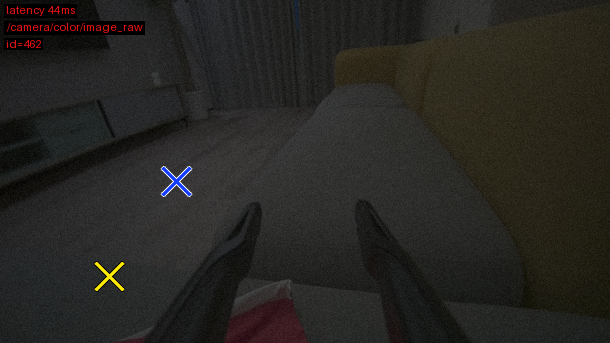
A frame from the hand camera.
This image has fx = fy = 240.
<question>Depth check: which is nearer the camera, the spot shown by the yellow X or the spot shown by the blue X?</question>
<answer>The spot shown by the yellow X</answer>
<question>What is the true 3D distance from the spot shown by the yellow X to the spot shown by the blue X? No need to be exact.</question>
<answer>~1.27 metres</answer>
